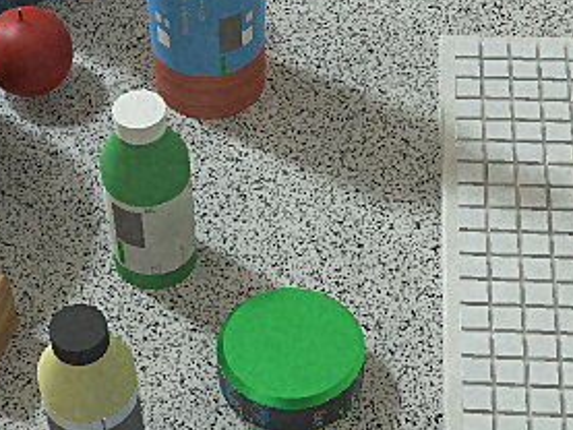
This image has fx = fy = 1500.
Depth of the keyboard seen at [553, 278] from the viewer?
(A) 0.14 m
(B) 0.91 m
(C) 0.26 m
(D) 0.48 m
B
How far is pixel [92, 400] located from the keyboard seen at [553, 278]?
(A) 0.16 m
(B) 1.13 m
(C) 0.59 m
(D) 0.30 m
D
How far is pixel [34, 120] from me, looking through this camera?
(A) 1.02 m
(B) 0.53 m
(C) 1.96 m
A
Identify the one closer to the camera: pixel [71, 344] or pixel [193, 170].
(A) pixel [71, 344]
(B) pixel [193, 170]
A
How far away does pixel [534, 166] sit from the point where this was shot?
(A) 0.96 m
(B) 0.48 m
(C) 0.24 m
A
Depth-wise, which is further back, pixel [139, 238] or pixel [92, 400]?
(A) pixel [139, 238]
(B) pixel [92, 400]
A
What depth would a depth sensor at the camera report for pixel [294, 91]?
(A) 1.03 m
(B) 0.68 m
(C) 1.56 m
(D) 2.35 m
A
